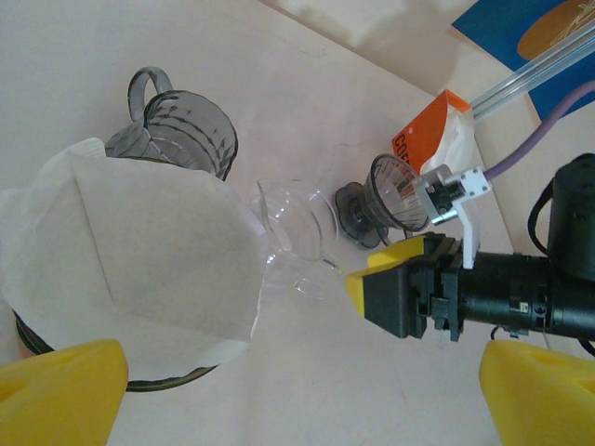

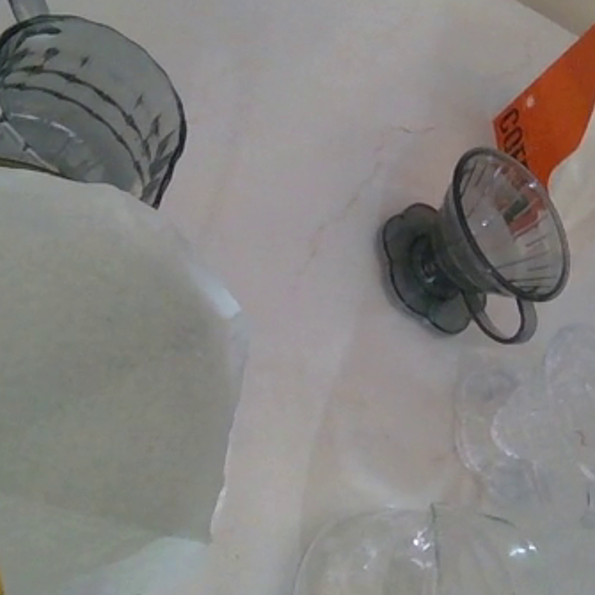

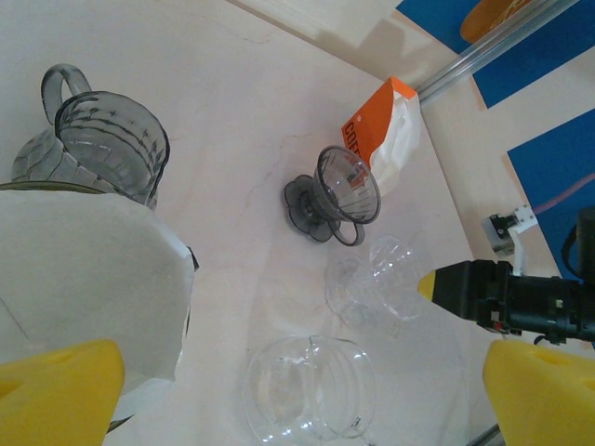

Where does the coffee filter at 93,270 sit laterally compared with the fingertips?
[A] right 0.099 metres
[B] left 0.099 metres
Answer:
[B] left 0.099 metres
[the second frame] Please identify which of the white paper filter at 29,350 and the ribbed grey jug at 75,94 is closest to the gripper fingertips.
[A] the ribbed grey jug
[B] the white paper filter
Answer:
[B] the white paper filter
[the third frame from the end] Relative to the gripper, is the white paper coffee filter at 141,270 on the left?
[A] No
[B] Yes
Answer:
[B] Yes
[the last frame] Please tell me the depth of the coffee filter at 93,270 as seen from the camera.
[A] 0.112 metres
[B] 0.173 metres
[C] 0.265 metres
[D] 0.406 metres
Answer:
[B] 0.173 metres
